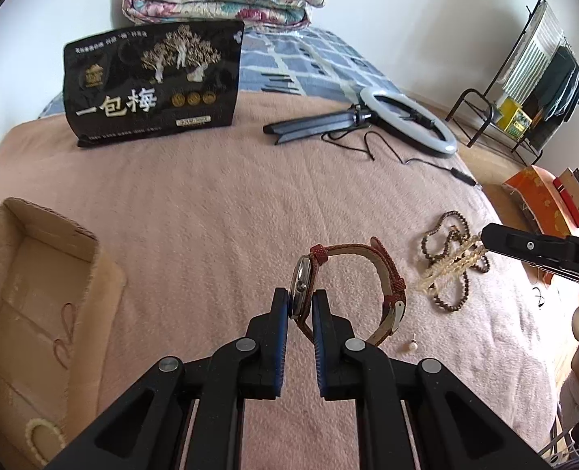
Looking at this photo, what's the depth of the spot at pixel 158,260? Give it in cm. 19.9 centimeters.
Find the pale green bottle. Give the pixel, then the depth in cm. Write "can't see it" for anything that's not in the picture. can't see it
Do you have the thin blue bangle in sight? No.
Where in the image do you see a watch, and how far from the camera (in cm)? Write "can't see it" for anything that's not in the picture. 304,279, 11.8 centimeters
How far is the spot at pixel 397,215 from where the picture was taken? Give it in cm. 29.8 centimeters.
